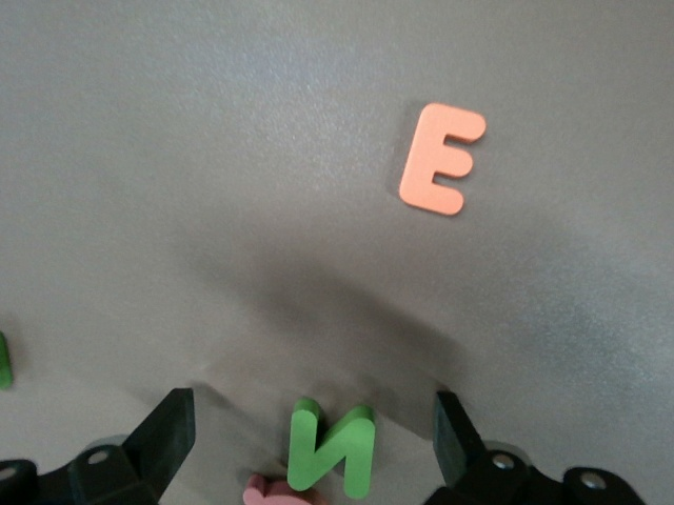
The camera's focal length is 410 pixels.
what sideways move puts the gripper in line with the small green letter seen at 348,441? 1.3 centimeters to the right.
